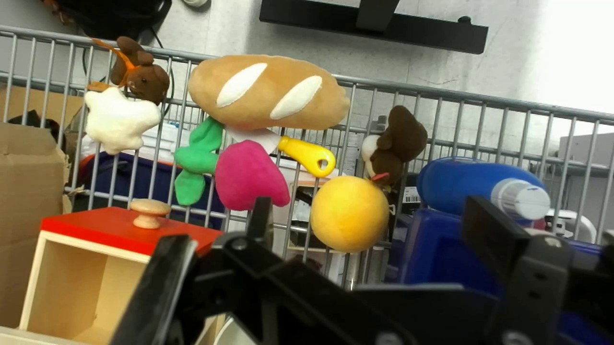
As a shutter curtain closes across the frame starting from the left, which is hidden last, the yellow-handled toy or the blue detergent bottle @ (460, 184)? the blue detergent bottle
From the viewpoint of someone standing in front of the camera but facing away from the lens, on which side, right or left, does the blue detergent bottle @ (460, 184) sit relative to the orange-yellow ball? right
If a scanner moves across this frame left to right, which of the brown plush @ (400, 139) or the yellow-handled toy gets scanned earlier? the yellow-handled toy
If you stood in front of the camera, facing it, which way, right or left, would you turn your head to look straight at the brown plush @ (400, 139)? left
